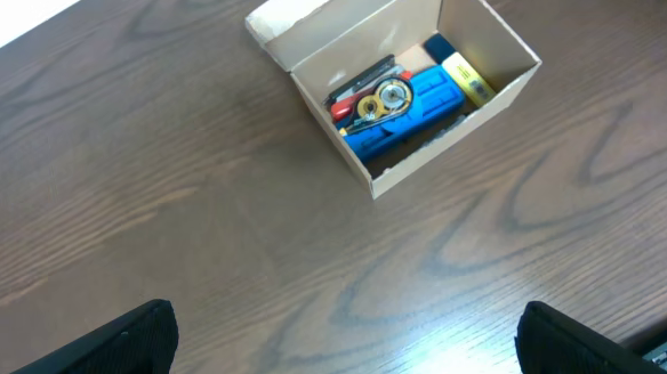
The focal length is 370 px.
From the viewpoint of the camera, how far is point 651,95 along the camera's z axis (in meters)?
0.402

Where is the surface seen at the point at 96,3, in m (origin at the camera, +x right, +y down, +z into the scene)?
(-0.343, -0.266, 0.542)

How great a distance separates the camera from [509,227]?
0.397 metres

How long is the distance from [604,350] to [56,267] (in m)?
0.567

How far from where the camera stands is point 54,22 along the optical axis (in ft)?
1.793

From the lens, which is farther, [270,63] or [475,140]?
[270,63]

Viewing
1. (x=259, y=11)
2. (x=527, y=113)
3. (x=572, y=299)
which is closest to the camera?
(x=572, y=299)

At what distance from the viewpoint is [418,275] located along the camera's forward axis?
0.401 m

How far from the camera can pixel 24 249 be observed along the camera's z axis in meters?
0.479

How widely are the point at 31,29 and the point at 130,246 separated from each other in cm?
37.3

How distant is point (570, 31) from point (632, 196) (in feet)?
0.671

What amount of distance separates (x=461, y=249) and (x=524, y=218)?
0.076 m

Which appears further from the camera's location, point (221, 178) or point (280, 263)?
point (221, 178)

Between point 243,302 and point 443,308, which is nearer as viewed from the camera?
point 443,308

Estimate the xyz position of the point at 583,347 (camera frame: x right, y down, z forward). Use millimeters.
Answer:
(48, 31, 69)

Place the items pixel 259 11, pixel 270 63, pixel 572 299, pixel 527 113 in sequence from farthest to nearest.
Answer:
1. pixel 270 63
2. pixel 259 11
3. pixel 527 113
4. pixel 572 299

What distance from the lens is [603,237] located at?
381 millimetres

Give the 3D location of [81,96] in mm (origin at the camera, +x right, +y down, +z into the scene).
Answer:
(-345, -124, 513)

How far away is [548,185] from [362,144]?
8.26 inches

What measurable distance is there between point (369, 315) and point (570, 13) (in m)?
0.428

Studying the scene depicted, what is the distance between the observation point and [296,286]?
418 mm

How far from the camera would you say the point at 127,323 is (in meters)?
0.078

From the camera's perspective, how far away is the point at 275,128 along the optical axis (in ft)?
1.511
